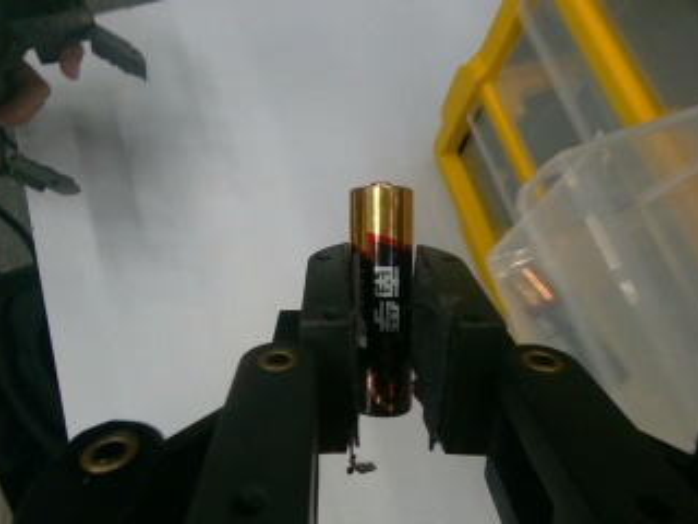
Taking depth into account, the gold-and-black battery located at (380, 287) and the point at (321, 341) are 3.0 cm apart.
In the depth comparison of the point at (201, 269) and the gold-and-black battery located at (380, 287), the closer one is the gold-and-black battery located at (380, 287).
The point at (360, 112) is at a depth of 43.9 cm.
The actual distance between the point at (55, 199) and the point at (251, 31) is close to 24.1 cm.
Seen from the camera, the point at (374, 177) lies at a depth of 42.2 cm.
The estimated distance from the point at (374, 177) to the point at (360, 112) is 6.7 cm.
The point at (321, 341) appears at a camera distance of 7.7 cm.
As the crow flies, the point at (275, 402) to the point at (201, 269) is 35.0 cm.
